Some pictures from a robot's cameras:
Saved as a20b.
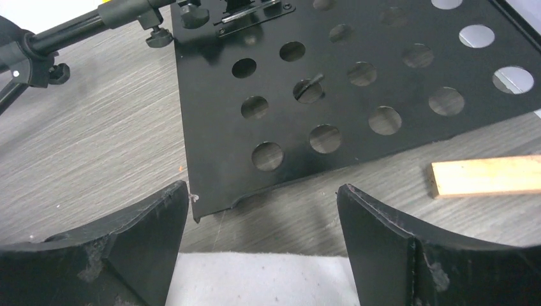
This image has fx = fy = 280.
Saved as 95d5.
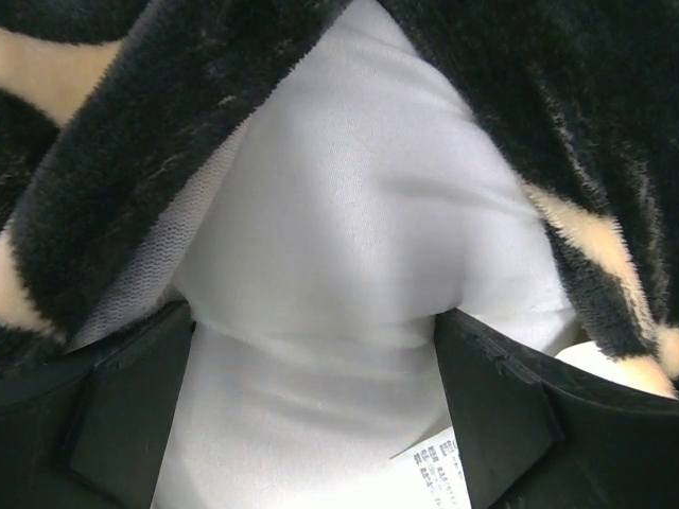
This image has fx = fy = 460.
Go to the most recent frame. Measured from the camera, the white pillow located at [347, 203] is 13.3 cm away.
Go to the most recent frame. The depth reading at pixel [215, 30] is 11.4 cm.
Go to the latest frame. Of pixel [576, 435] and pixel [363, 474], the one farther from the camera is pixel [363, 474].
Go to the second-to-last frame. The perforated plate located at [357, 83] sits 22.2 cm from the camera.
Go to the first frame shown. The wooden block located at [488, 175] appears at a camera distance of 19.2 cm.
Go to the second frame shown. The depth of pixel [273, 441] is 14.6 cm.
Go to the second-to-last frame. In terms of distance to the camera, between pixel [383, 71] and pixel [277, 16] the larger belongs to pixel [277, 16].
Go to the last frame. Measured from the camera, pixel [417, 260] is 13.8 cm away.
